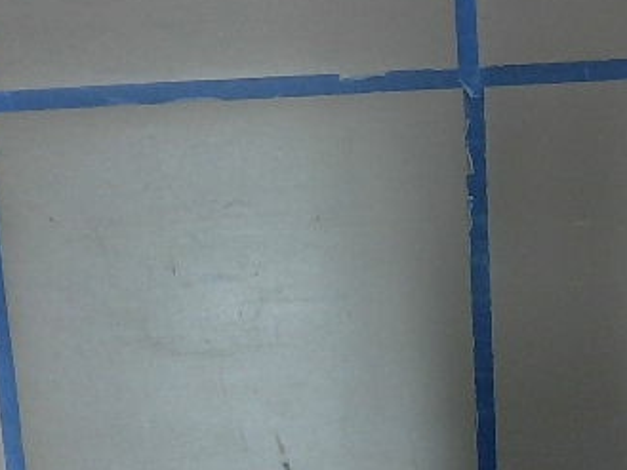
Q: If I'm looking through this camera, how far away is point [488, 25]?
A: 418 mm
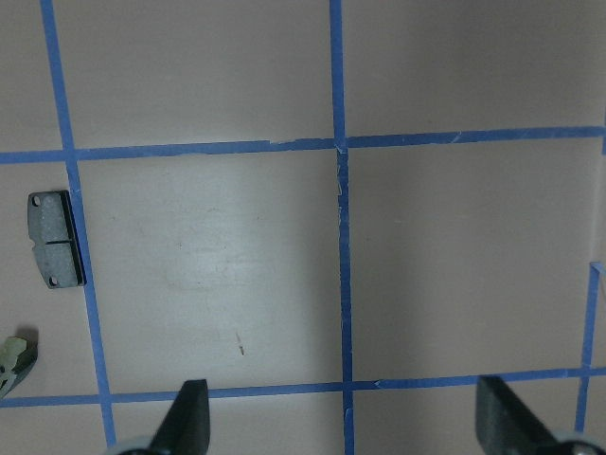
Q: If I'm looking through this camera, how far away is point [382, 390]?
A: 442 mm
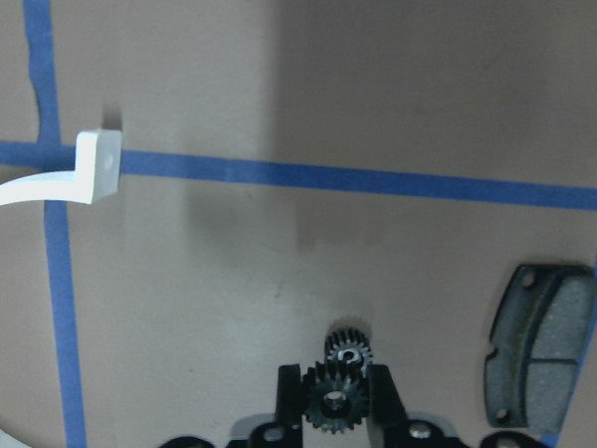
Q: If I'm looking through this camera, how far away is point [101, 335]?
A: 212 mm
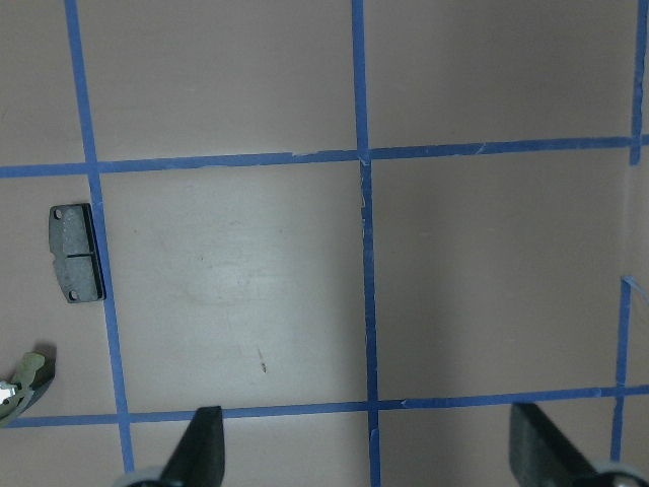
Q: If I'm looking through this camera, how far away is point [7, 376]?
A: 445 mm
